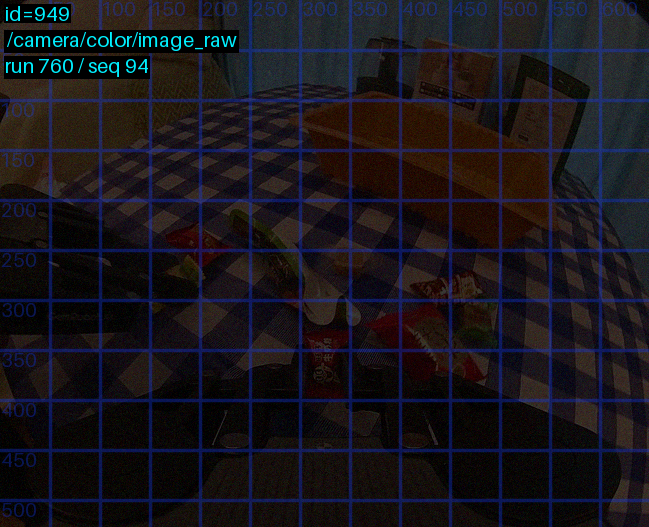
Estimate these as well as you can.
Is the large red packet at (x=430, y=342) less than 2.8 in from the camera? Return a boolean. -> false
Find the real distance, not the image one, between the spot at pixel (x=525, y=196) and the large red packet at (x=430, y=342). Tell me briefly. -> I'd say 10.3 in.
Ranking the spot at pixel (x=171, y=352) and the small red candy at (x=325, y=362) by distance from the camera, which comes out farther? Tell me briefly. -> Probably the spot at pixel (x=171, y=352).
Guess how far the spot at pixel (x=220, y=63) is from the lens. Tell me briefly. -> 46.4 in.
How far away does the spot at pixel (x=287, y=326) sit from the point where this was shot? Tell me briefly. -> Around 7.5 in.
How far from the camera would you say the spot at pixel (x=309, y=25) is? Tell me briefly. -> Depth: 31.7 in.
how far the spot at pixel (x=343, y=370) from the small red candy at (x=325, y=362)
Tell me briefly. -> Approximately 0.5 in.
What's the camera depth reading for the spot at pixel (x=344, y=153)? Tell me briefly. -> Roughly 11.2 in from the viewpoint.
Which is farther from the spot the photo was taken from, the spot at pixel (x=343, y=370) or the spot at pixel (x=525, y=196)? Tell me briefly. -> Looks like the spot at pixel (x=525, y=196).
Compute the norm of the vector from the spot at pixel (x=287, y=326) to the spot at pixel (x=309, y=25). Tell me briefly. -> 44.6 in or so.
